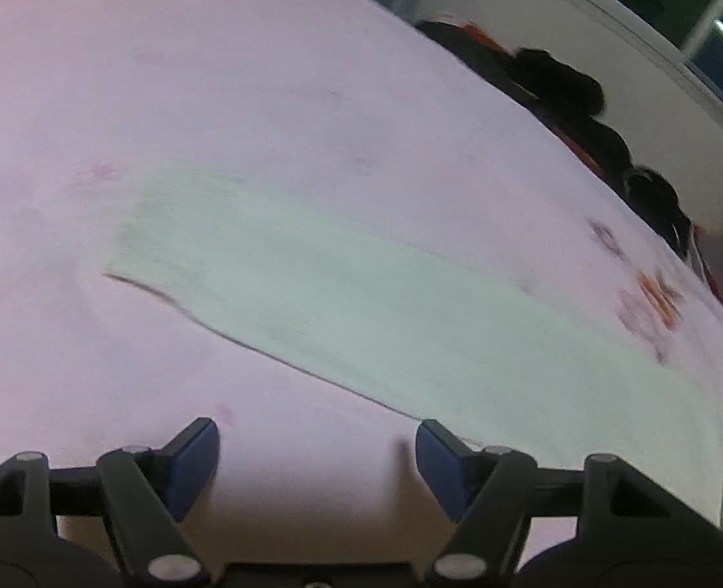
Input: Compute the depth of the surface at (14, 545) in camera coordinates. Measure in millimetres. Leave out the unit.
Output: 51
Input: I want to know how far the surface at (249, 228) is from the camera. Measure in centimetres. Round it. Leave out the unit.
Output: 22
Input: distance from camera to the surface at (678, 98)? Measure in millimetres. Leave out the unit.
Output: 1440
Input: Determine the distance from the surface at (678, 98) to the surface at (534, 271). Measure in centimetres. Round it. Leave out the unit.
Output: 174
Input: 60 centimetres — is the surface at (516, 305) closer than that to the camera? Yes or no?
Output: yes
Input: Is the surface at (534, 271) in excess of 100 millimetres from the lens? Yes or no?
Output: yes
